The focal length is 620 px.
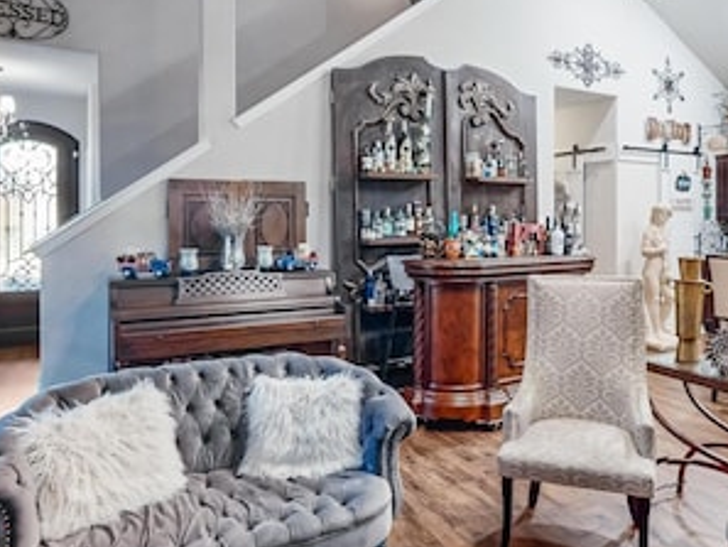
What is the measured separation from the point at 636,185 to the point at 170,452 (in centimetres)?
553

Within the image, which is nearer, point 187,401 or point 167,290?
point 187,401

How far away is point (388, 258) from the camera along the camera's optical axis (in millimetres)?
4994

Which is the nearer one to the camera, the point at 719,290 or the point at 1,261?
the point at 719,290

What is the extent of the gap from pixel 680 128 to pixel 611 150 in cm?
110

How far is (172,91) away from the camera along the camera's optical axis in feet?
18.6

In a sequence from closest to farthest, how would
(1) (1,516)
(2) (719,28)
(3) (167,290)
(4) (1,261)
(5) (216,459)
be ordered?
1. (1) (1,516)
2. (5) (216,459)
3. (3) (167,290)
4. (2) (719,28)
5. (4) (1,261)

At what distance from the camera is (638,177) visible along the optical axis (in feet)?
20.6

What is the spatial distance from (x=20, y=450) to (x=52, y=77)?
5.18 m

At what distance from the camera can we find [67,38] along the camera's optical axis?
17.7 feet

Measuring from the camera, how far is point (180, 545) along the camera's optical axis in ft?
6.78

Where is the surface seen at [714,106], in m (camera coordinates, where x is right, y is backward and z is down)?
(4.26, -6.78, -2.02)

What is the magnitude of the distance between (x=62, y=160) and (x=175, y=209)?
3575mm

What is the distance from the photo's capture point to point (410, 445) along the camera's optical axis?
4.01m

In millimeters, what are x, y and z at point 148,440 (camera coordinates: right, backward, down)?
(-742, -2400, 577)

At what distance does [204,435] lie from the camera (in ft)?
8.62

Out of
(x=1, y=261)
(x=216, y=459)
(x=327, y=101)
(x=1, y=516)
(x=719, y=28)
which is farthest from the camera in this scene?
(x=1, y=261)

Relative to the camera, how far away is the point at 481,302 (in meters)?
4.24

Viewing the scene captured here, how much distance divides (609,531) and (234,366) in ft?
6.00

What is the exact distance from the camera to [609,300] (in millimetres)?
2885

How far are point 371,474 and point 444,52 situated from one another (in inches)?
151

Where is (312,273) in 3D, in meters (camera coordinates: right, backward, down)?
(-0.31, -4.34, -0.03)
